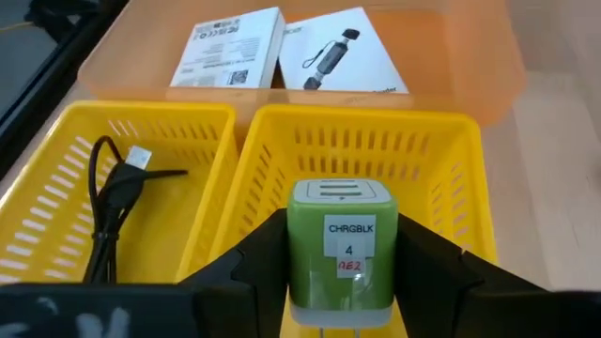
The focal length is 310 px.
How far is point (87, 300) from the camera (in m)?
0.035
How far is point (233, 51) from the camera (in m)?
0.237
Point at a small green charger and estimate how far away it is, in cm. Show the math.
Pixel: (343, 214)
Endpoints: (290, 253), (393, 253)
Apparent size = 393 − 290 = 103 px
Actual size ≈ 2.8 cm
Depth = focal length × actual size ÷ apparent size = 310 × 2.8 ÷ 103 = 8.4 cm
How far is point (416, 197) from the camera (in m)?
0.184
